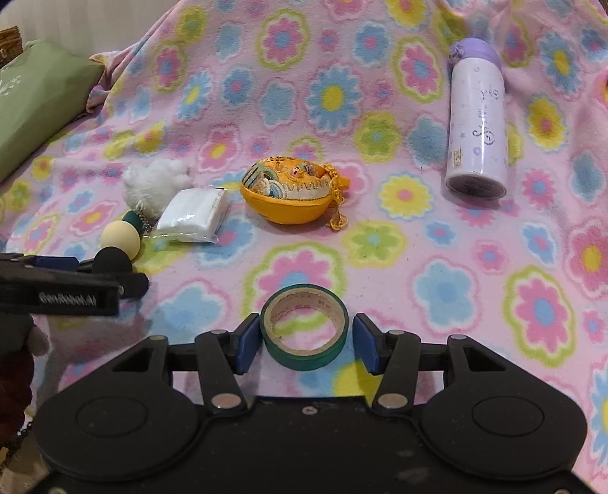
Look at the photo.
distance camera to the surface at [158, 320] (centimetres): 17
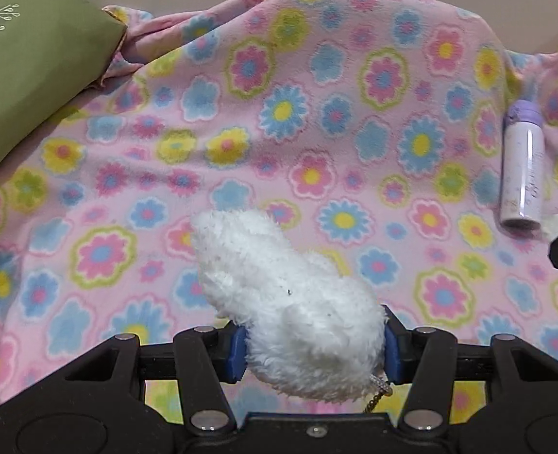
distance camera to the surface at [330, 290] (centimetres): 13
